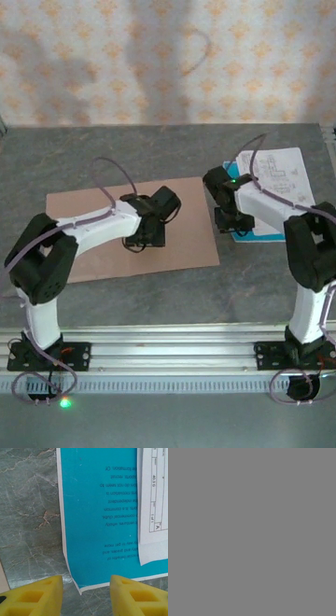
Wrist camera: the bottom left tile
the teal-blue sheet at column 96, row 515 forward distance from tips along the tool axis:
39 mm
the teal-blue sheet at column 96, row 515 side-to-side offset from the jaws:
7 mm right
